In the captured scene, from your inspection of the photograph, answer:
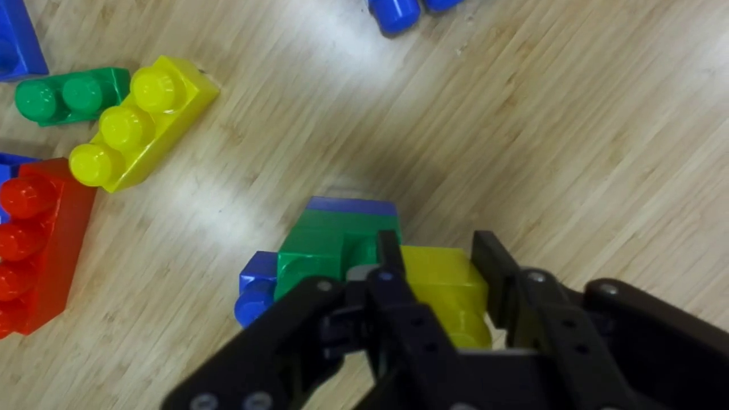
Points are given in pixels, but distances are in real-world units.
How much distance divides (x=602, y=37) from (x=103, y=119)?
1.051ft

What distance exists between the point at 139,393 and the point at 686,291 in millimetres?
454

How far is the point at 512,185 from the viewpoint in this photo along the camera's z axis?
0.306 meters

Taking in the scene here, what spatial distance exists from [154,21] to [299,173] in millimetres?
141

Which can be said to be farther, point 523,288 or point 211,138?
point 211,138

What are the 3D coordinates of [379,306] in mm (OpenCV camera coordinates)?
(4, 26, 109)

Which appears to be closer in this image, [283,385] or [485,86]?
[283,385]

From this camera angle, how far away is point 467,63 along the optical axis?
28.5 centimetres

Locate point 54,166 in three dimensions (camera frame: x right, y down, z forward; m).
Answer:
(-0.216, -0.029, 0.291)

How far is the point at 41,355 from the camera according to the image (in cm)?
35.6

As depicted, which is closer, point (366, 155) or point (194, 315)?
point (366, 155)

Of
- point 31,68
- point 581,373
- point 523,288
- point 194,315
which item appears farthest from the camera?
point 194,315

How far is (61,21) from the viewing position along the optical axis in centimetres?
28.7

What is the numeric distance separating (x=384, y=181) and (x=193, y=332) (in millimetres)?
200

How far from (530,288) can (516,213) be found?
0.203 m

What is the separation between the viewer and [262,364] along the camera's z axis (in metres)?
0.088

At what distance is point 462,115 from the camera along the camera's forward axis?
11.56 inches

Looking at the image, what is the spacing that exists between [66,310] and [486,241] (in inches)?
13.85

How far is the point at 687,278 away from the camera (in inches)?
12.64

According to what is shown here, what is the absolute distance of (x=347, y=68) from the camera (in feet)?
0.943

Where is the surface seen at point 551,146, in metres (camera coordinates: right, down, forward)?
(0.133, -0.044, 0.298)

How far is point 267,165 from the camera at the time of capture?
306 millimetres

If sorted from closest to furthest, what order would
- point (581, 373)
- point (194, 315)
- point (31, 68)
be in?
point (581, 373) → point (31, 68) → point (194, 315)
